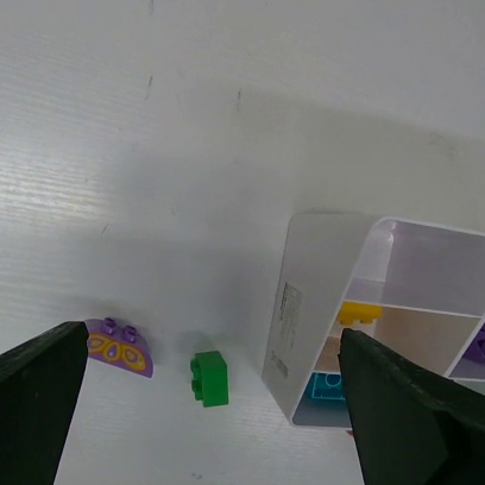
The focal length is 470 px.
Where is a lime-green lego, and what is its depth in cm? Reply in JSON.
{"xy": [207, 365], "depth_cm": 33.9}
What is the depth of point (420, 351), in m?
0.331
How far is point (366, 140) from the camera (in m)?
0.364
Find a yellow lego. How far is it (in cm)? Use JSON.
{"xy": [365, 314], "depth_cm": 37.6}
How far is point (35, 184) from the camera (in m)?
0.317
